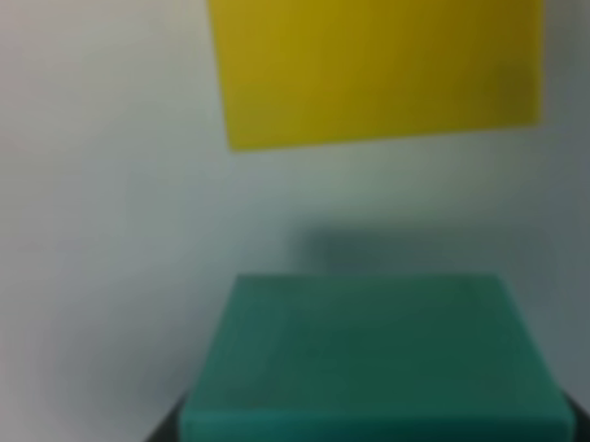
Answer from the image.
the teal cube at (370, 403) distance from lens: 3.9 inches
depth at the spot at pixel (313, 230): 6.3 inches
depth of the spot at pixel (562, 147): 6.2 inches
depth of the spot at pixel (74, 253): 6.5 inches
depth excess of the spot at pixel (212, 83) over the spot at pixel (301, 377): 1.8 inches
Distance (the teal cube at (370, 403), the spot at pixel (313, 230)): 2.6 inches
